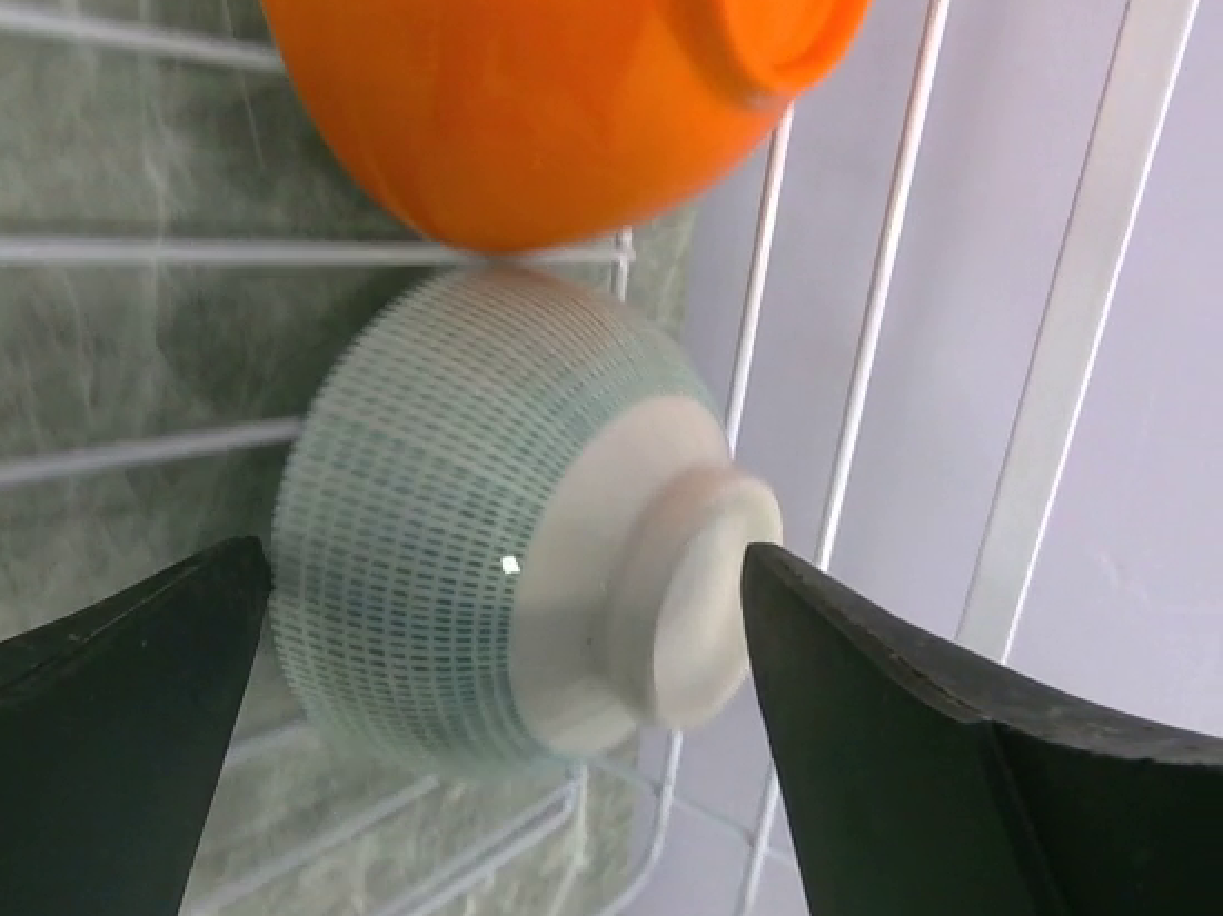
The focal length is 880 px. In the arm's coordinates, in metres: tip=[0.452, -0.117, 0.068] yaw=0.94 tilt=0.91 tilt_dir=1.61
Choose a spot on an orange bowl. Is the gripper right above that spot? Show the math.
Orange bowl: pixel (523, 83)
Where the gripper would land: (497, 559)
Gap right in the image: about 0.003 m
Gap up in the image: about 0.075 m
Image right, in the arm's axes = (cos(yaw), sin(yaw)) = (cos(0.94), sin(0.94)) = (0.590, 0.808)
Image up, in the arm's axes = (-sin(yaw), cos(yaw)) = (-0.808, 0.590)
Move = gap right * image right + gap up * image up = 0.003 * (0.590, 0.808) + 0.075 * (-0.808, 0.590) = (-0.059, 0.047) m
Target = tip + move = (0.452, -0.117) + (-0.059, 0.047) = (0.393, -0.070) m
Length of the move = sqrt((-0.059)^2 + 0.047^2) = 0.075 m
Lined up (within 0.02 m)? 0.075 >= 0.02, so no
